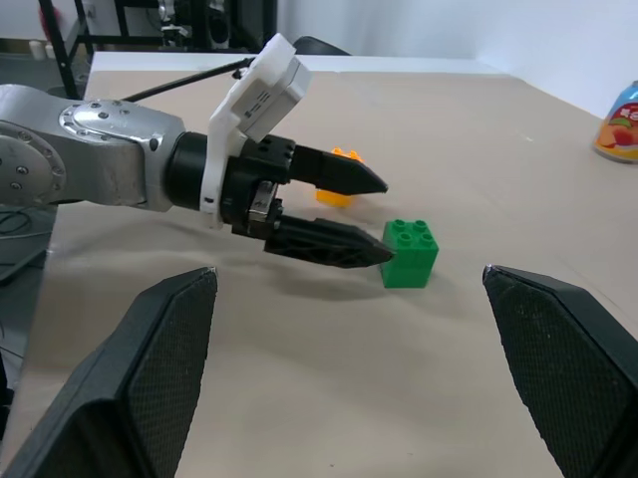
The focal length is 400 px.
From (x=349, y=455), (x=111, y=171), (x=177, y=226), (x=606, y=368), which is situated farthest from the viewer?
(x=177, y=226)

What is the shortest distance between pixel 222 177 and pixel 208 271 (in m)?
0.132

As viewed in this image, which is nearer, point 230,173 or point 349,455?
point 349,455

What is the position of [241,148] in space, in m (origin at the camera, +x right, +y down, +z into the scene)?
(-0.042, -0.050, 0.226)

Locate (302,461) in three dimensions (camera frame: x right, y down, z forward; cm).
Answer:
(-0.6, 10.1, 17.7)

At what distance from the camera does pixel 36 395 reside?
0.196 meters

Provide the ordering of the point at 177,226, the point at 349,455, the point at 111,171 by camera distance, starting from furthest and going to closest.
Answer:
1. the point at 177,226
2. the point at 111,171
3. the point at 349,455

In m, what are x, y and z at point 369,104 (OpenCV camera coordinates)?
(0.079, -0.192, 0.572)

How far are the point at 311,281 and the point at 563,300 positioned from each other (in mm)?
199

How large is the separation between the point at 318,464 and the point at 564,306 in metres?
0.144

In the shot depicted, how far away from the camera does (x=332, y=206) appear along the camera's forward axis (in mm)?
337

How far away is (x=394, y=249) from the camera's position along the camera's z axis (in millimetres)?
256

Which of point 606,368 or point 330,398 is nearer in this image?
point 606,368

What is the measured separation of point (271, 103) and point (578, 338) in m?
0.175

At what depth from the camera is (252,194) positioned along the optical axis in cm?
22.7

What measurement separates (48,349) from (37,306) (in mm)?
34

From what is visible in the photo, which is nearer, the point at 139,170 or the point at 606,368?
the point at 606,368

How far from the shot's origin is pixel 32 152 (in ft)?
0.679

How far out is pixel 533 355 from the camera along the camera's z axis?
3.18 inches

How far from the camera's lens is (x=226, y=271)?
0.870 ft

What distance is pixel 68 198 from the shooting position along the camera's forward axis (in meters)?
0.230

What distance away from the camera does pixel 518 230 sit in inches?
13.83

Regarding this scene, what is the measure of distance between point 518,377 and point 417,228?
0.607 ft
